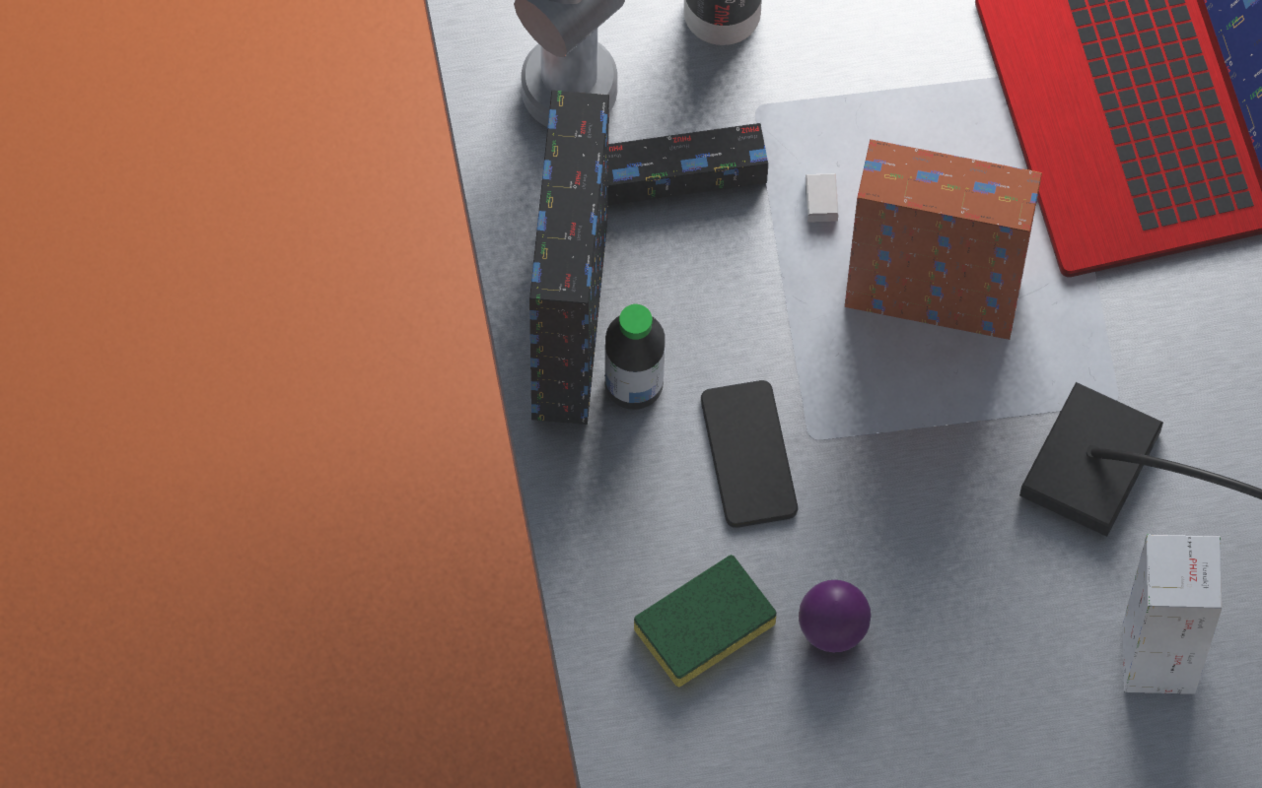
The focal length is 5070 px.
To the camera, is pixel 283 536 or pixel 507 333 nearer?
pixel 507 333

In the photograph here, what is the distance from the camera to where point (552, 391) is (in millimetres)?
4714

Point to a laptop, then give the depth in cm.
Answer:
(1135,121), 490.0 cm

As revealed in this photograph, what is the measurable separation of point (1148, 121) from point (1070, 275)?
181 millimetres

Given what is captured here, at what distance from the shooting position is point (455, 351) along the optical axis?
5.517 meters

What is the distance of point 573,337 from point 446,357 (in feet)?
3.035

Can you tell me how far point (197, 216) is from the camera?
558.1 cm

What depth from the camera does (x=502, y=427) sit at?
5.480m

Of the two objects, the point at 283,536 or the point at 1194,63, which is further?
the point at 283,536

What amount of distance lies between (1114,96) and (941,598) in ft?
1.805

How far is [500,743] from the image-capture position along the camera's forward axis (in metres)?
5.331

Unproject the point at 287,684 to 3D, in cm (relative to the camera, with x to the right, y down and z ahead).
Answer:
(-36.3, 30.6, 535.6)

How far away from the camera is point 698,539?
4730 millimetres

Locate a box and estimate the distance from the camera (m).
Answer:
(941,238), 4.655 m

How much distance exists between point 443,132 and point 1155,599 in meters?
1.409

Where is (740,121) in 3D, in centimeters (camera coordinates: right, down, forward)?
(10.6, -26.4, 491.1)

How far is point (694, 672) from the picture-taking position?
183.41 inches

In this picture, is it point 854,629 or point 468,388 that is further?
point 468,388

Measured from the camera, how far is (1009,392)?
188.77 inches
